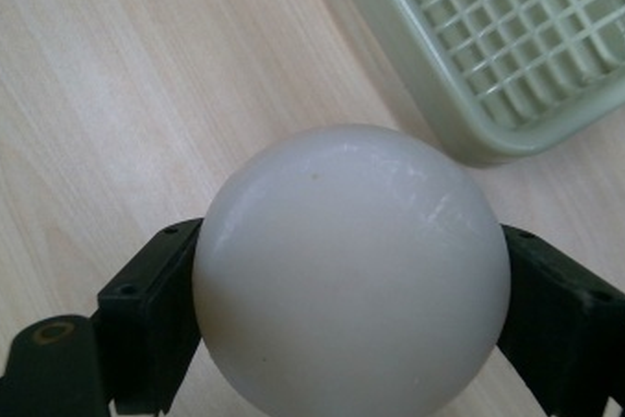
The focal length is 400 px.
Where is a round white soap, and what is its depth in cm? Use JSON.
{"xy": [353, 261], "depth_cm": 7.2}
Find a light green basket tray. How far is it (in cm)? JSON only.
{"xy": [518, 63], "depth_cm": 14.4}
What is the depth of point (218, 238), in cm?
7.6
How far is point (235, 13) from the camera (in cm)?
16.7
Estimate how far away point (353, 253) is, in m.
0.072
